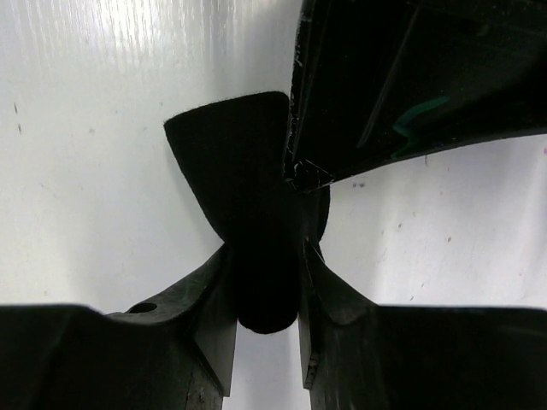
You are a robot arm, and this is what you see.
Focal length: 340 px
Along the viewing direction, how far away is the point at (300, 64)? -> I'd say 9.1 cm.
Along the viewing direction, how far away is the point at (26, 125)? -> I'd say 13.6 cm.
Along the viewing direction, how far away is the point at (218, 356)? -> I'd say 9.1 cm.
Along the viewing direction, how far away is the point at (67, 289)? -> I'd say 15.9 cm.
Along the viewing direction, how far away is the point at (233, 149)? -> I'd say 11.2 cm.
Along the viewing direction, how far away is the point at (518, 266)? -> I'd say 19.5 cm.
